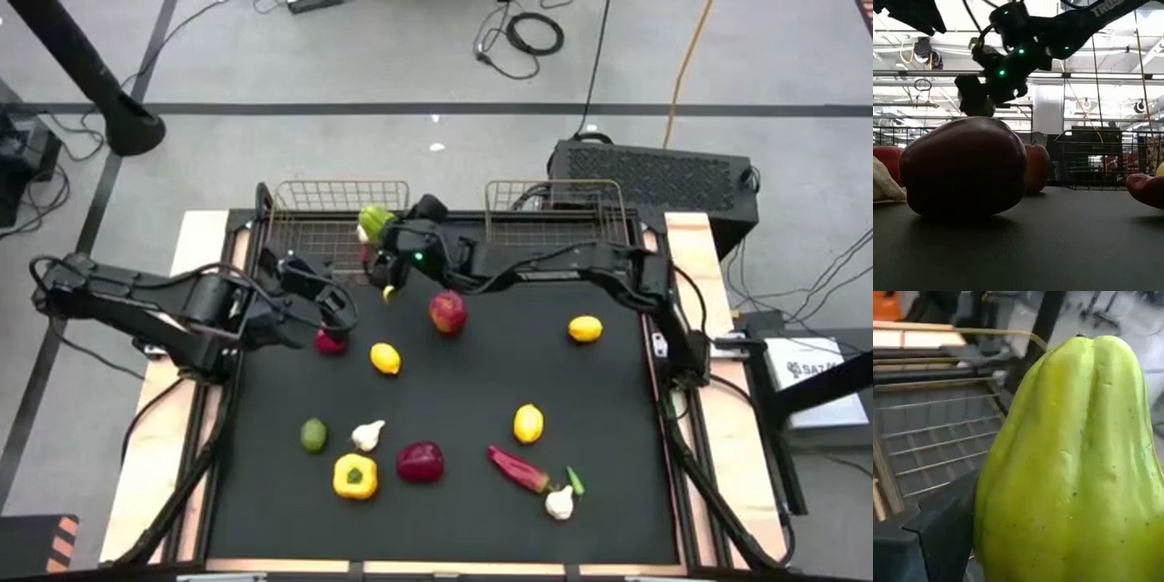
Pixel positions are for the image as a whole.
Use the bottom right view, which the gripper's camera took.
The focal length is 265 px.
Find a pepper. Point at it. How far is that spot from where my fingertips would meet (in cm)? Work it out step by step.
Where the fingertips would meet: pixel (1075, 482), depth ~ 10.9 cm
Pepper: pixel (1077, 453), depth ~ 7.3 cm
Ahead = object depth - fingertip depth = 7.3 - 10.9 = -3.6 cm
Right of the fingertips ~ -0.3 cm
Down from the fingertips ~ -1.4 cm
Straight-line distance = sqrt(ahead**2 + right**2 + down**2) = sqrt((-3.6)**2 + (-0.3)**2 + (-1.4)**2) = 3.9 cm
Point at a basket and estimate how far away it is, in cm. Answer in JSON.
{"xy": [885, 444], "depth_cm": 29.8}
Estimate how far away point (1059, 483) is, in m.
0.070
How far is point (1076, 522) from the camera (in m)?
0.068
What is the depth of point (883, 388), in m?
0.358
